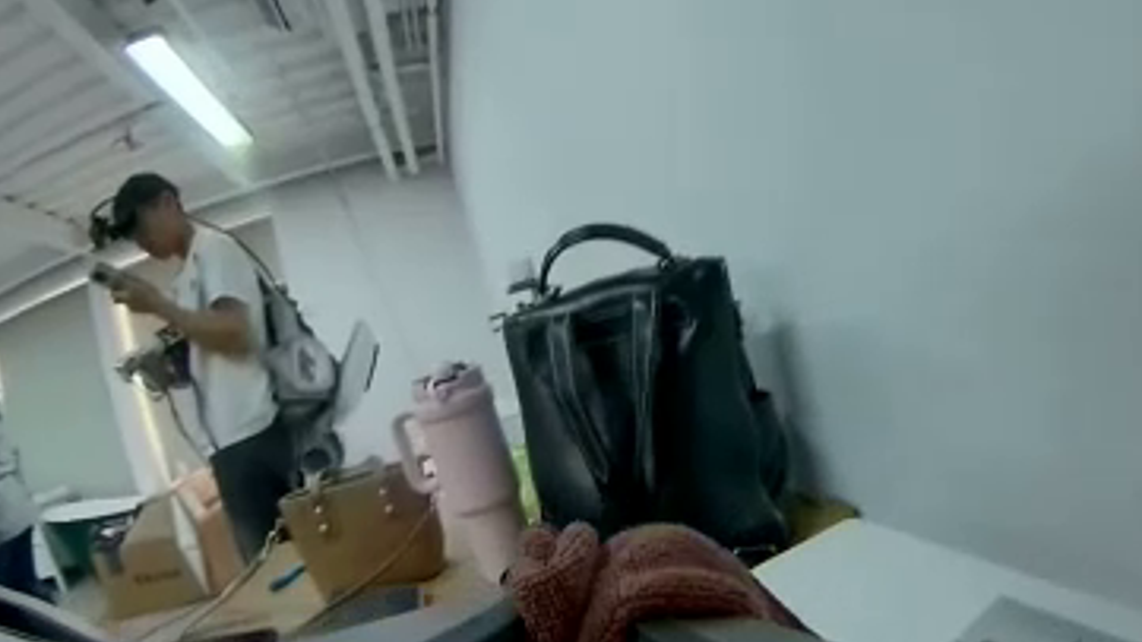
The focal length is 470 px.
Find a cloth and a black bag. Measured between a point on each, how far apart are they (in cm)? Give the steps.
Cloth: at (599, 586), depth ~ 9.5 cm
Black bag: at (650, 419), depth ~ 42.3 cm
Difference in the image plane ~ 6.5 cm
Depth difference = 42.3 - 9.5 = 32.8 cm
Total distance = sqrt(difference in the image plane**2 + depth difference**2) = sqrt(6.5**2 + 32.8**2) = 33.4 cm
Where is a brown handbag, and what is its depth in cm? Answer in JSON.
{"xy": [362, 529], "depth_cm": 56.8}
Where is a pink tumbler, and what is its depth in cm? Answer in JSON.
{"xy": [453, 412], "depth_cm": 51.1}
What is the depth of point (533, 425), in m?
0.493
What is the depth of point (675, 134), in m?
0.590
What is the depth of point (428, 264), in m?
3.732
